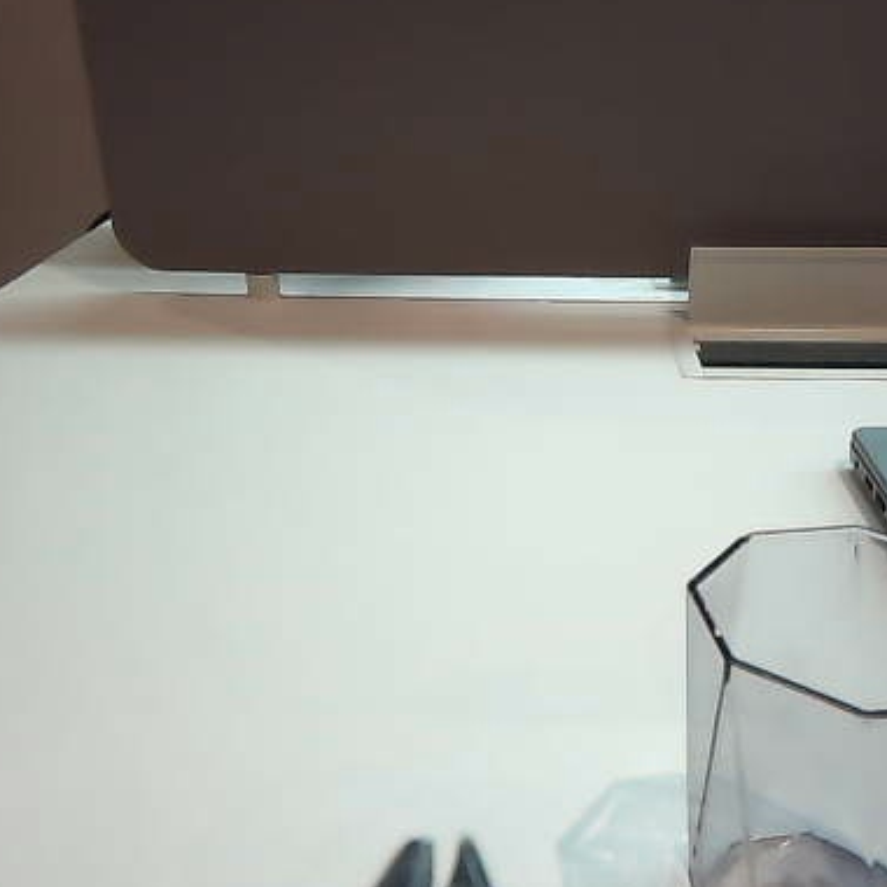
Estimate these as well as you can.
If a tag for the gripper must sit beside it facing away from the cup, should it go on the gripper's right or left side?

Left.

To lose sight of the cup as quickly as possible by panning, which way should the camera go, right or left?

Left.

